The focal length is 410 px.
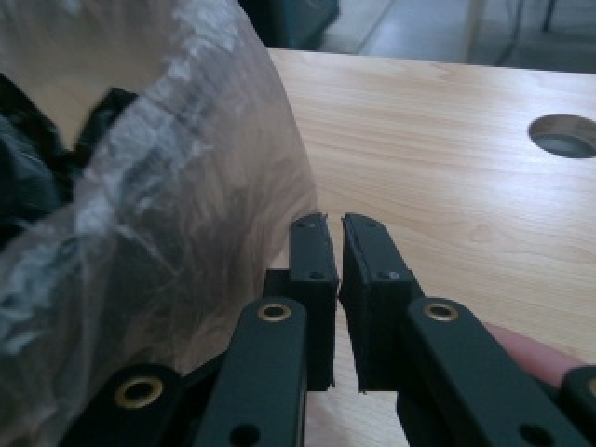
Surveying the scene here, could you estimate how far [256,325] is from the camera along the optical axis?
0.215ft

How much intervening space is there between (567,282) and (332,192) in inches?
5.41

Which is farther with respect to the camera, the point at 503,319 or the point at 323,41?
the point at 323,41

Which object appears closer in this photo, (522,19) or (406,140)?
(406,140)

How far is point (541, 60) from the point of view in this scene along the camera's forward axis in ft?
4.906

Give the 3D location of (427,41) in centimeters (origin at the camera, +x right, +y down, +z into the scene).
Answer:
(54.7, -76.8, 169.8)

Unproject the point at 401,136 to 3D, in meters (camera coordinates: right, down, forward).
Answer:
(0.075, -0.062, 0.291)

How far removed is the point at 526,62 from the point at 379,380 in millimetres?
1770

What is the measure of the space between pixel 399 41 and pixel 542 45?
55.4 cm

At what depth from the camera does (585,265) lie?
205 mm

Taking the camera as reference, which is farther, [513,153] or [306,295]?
[513,153]

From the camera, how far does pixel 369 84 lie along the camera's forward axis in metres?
0.342

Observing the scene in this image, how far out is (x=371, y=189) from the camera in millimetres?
260

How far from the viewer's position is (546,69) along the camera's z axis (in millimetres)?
1455

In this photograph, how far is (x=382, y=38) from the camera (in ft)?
5.777

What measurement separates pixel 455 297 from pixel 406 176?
0.302ft

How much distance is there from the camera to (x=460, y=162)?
0.266 m
